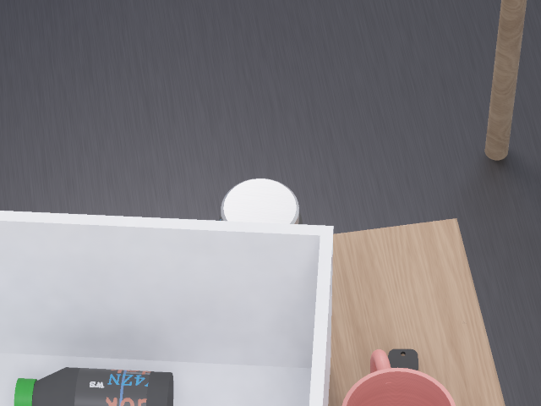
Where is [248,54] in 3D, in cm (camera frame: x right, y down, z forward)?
(-2.7, -18.7, 263.6)

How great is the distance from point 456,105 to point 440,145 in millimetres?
68

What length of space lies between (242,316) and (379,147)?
1038 millimetres

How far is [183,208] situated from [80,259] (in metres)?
1.006

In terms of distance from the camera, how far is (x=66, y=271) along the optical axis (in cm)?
149.6

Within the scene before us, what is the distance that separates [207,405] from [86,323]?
108 mm

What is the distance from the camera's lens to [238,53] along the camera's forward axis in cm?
263.8

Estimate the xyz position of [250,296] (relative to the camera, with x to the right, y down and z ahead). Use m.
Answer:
(-0.014, 0.067, 1.505)

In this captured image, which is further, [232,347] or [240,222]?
[232,347]

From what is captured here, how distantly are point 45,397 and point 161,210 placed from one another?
984mm

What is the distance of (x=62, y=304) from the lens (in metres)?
1.529

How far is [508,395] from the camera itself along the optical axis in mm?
2323

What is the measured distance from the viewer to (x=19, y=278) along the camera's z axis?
1507 millimetres

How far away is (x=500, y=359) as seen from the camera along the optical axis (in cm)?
235.2

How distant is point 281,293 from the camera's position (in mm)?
1500

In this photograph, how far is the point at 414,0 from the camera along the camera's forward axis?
2690 millimetres

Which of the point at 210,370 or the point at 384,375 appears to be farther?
the point at 210,370

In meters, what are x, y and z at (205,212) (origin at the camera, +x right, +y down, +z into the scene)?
(-0.077, 0.012, 2.484)

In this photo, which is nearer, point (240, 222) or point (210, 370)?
point (240, 222)

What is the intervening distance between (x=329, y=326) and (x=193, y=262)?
106mm

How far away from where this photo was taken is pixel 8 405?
1557 millimetres
